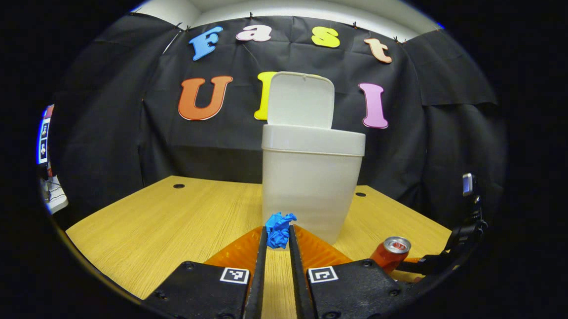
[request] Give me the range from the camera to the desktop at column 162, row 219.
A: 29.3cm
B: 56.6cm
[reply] A: 29.3cm
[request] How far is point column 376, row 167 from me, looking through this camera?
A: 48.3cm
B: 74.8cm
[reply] B: 74.8cm
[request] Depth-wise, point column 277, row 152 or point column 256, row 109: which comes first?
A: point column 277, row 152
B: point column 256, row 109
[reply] A: point column 277, row 152
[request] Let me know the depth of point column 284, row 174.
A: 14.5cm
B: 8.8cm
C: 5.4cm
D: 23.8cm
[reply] D: 23.8cm
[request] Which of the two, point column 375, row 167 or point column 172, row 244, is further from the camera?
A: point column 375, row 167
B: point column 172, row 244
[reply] A: point column 375, row 167
